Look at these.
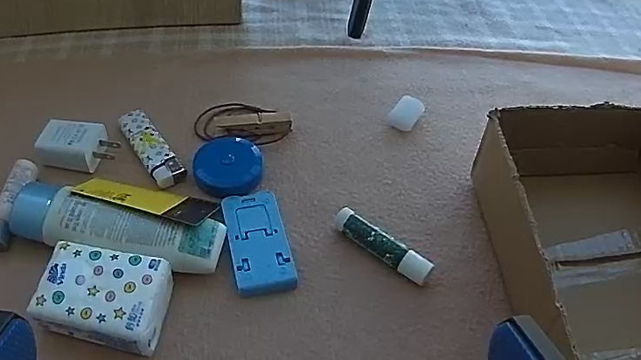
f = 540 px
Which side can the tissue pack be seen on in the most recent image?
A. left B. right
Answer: A
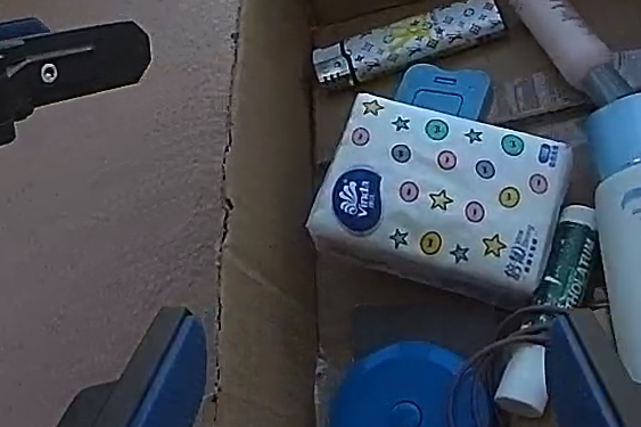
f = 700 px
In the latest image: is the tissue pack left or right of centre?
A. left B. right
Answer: B
